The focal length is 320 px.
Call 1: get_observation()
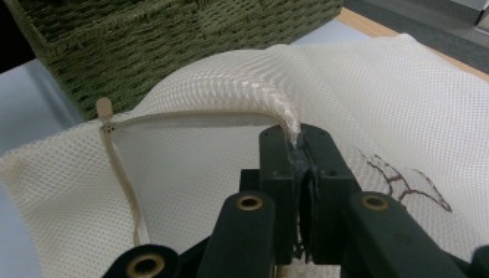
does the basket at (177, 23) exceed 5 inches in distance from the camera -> yes
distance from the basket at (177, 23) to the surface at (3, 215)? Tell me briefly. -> Estimated: 9.7 inches.
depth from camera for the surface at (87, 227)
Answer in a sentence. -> It's 8.7 inches away.
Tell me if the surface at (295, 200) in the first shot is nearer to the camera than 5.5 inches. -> yes
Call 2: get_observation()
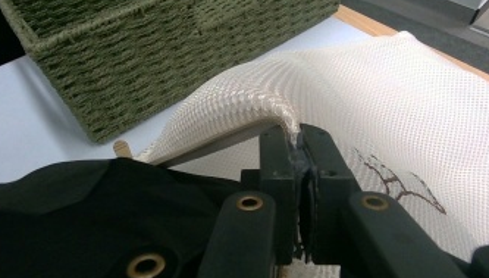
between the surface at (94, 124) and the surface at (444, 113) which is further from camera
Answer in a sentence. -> The surface at (94, 124) is more distant.
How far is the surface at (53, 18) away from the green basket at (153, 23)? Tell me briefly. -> Close to 10.5 inches.
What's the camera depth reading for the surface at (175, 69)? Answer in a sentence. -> It's roughly 13.3 inches from the lens.
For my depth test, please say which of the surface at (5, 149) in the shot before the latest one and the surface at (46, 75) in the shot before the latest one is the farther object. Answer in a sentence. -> I think the surface at (46, 75) in the shot before the latest one.
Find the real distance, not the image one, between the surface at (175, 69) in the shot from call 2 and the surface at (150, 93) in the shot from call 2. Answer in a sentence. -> The distance is about 1.4 inches.
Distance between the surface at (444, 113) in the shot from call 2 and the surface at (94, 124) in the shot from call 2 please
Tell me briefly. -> Straight line: 12.9 inches.
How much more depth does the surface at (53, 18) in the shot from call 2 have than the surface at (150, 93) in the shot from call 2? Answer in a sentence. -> The surface at (53, 18) in the shot from call 2 is farther by 5.1 inches.
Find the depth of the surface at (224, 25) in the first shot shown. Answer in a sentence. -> Its depth is about 13.5 inches.
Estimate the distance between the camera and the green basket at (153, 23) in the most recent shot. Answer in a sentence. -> It's 11.7 inches away.
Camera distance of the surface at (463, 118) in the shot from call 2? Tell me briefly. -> Somewhere near 10.4 inches.
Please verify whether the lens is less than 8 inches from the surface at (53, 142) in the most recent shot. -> no
